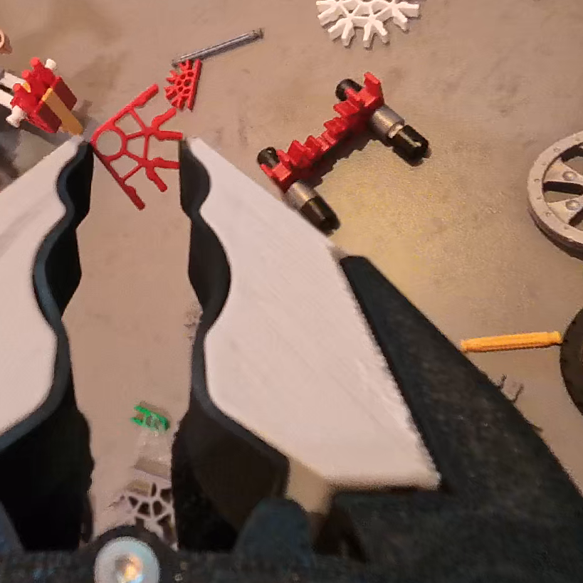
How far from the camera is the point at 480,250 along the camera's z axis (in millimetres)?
205

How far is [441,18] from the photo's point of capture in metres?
0.217

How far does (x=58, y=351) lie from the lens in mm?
74

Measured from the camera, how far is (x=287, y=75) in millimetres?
227

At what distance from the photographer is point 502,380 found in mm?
197

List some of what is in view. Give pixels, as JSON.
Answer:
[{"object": "flat red fan-shaped connector", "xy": [132, 137]}]

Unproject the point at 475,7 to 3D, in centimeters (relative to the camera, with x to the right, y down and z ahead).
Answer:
(6.2, -10.3, 21.5)

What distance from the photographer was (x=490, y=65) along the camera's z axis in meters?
0.211

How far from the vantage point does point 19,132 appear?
0.254m

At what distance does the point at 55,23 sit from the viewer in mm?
259
